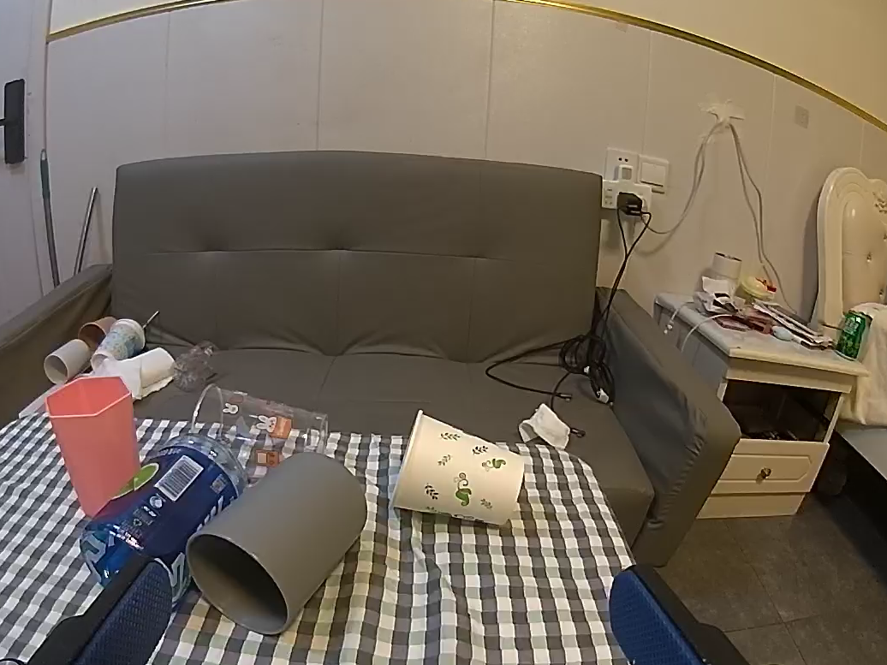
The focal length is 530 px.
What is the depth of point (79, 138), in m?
1.105
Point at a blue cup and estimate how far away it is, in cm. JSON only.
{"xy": [167, 512], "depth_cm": 27.9}
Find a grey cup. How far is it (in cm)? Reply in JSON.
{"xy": [278, 542], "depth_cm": 26.3}
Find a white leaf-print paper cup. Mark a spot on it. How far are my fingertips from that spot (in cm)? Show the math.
Where the fingertips would meet: at (397, 555), depth ≈ 12.9 cm
White leaf-print paper cup: at (462, 473), depth ≈ 34.6 cm
Forward = object depth - fingertip depth = 34.6 - 12.9 = 21.7 cm
Right of the fingertips ≈ 4.5 cm
Down from the fingertips ≈ 0.5 cm
Total distance = √(forward² + right² + down²) = √(21.7² + 4.5² + 0.5²) = 22.2 cm
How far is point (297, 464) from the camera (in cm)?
31.8
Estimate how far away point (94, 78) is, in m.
1.030
